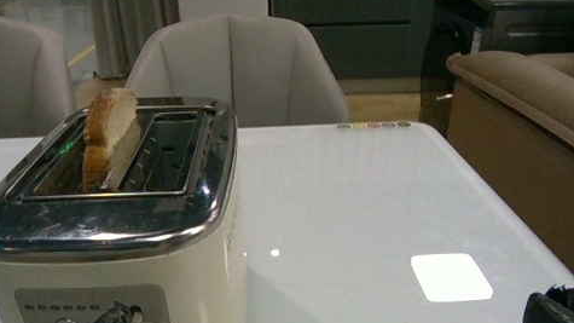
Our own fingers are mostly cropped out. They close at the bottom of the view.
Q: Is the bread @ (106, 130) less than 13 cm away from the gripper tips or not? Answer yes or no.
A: no
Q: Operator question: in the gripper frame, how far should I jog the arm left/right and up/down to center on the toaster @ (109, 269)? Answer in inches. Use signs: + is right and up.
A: -3.7, -3.6
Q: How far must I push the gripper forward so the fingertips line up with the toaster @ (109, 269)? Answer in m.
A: 0.129
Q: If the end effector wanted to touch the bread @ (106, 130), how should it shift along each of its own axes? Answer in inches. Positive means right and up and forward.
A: -4.7, -2.1, 9.3
